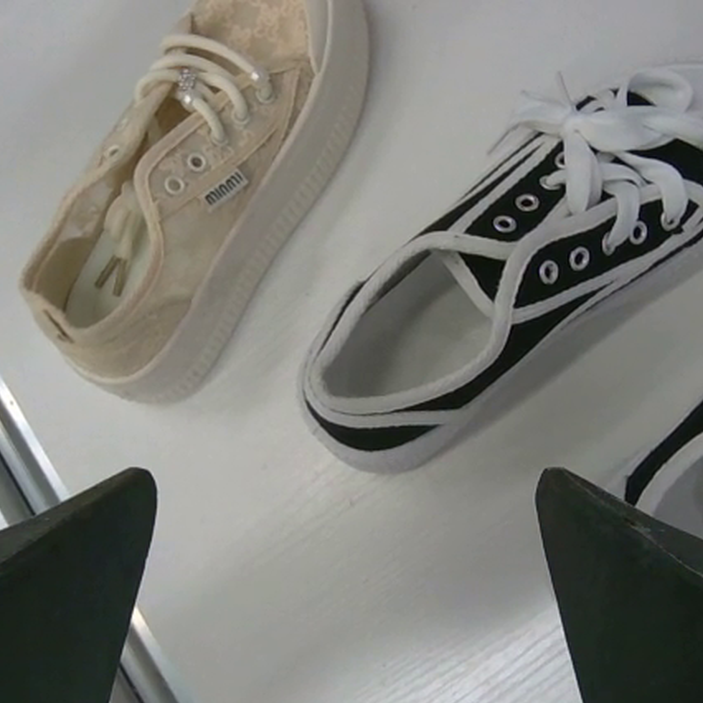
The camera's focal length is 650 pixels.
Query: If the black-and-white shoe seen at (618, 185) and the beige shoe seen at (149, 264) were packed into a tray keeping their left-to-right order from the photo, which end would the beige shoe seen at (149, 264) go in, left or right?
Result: left
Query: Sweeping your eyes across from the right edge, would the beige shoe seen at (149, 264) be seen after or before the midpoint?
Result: after
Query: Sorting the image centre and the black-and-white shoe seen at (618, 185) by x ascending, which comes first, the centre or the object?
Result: the centre
